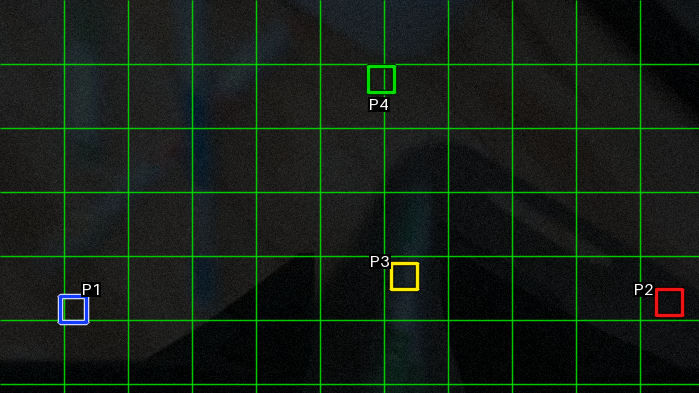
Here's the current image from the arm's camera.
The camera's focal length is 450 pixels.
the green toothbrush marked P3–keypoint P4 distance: 4.5 inches
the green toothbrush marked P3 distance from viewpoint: 9.4 inches
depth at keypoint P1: 8.9 inches
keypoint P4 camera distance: 10.2 inches
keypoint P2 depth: 9.8 inches
